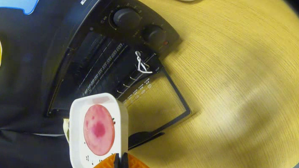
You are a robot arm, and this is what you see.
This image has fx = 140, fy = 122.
(1) Is the oven at (121,42) in excess of 110 millimetres from the lens? Return a boolean.
Solution: True
(2) Is it the point at (24,50) or the point at (228,44) that's farther from the camera?
Solution: The point at (24,50)
(3) Has the point at (226,66) got more than 100 millimetres of space between it and the camera? Return a boolean.
Solution: True
(4) Can you tell how far the point at (199,18) is from the camera?
Solution: Roughly 269 millimetres
(5) Which of the point at (31,82) and the point at (162,1) is at the front, depth-wise?
Solution: The point at (162,1)
